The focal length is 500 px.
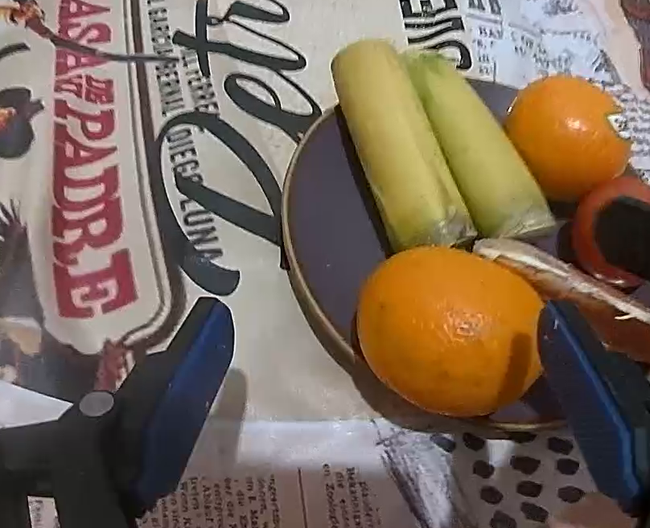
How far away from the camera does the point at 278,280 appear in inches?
7.93

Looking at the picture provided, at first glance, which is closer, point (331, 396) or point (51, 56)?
point (331, 396)

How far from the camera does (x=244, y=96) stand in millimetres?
259

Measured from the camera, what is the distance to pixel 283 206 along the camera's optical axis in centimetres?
20.1

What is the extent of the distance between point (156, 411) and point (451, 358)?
0.278 feet

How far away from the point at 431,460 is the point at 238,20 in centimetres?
28.3

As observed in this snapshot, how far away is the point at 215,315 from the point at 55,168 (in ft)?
0.49

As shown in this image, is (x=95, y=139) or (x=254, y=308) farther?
(x=95, y=139)

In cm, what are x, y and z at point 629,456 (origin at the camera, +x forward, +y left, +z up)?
(6.6, -4.8, -3.4)

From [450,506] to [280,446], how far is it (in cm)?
6.5

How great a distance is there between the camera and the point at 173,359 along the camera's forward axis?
96 millimetres

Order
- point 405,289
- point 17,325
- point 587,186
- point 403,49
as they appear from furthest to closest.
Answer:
1. point 403,49
2. point 587,186
3. point 17,325
4. point 405,289

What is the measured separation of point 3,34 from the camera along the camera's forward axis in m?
0.22

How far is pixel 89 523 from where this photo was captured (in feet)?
0.19

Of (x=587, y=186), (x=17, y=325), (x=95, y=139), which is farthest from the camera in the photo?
(x=95, y=139)

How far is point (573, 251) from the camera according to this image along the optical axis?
22.1 centimetres

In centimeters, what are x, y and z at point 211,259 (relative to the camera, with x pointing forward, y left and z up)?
(20.2, 4.7, 0.1)

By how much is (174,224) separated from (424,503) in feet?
0.49

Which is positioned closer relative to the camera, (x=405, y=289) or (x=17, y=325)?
(x=405, y=289)

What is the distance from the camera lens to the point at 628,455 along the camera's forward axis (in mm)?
66

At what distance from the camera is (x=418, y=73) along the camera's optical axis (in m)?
0.23

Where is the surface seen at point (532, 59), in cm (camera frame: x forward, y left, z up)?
(30.9, -14.8, 14.4)

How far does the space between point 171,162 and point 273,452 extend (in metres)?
0.14
